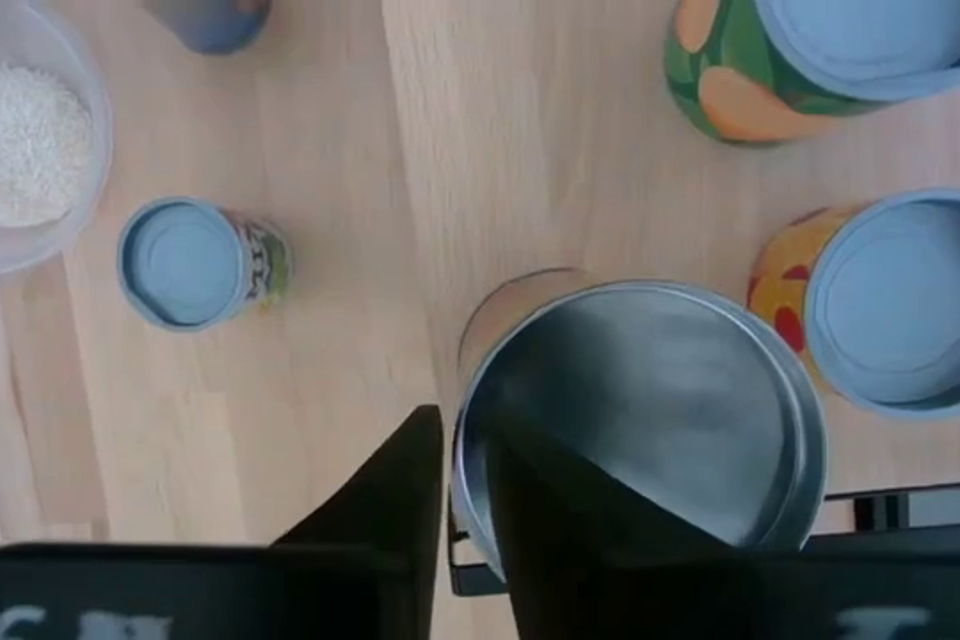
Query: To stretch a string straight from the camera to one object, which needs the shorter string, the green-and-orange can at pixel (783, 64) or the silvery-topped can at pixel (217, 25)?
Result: the green-and-orange can
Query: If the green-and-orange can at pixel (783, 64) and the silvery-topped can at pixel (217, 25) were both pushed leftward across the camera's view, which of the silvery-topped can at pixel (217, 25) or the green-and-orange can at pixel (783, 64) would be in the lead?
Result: the silvery-topped can
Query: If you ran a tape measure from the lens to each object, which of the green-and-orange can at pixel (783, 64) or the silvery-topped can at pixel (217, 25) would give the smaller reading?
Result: the green-and-orange can
